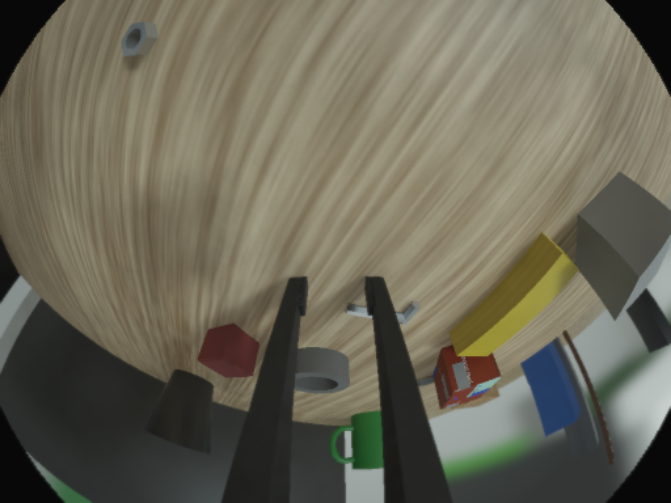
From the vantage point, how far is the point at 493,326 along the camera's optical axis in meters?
0.105

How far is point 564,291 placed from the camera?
122mm

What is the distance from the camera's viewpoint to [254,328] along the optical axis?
0.133m

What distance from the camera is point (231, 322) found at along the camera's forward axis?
0.131 m

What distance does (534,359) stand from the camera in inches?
48.25

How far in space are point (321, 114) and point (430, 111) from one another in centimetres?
3.5

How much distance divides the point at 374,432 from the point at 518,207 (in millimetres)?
328

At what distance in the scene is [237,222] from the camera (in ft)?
0.282

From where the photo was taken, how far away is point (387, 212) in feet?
0.276

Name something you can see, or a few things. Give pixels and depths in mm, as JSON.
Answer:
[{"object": "cup", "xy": [184, 411], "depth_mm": 165}, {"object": "mug", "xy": [362, 442], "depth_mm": 247}, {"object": "hex key", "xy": [401, 315], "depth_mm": 118}, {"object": "box", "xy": [463, 377], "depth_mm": 129}, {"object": "block", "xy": [230, 351], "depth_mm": 116}]

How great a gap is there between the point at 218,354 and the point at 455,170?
0.487 feet

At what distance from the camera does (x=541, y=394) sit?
1.003 m

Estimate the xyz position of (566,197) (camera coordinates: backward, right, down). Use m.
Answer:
(-0.073, 0.120, -0.028)

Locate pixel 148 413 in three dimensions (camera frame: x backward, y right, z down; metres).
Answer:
(-0.282, -0.395, 0.342)

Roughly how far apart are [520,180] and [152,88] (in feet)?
0.491
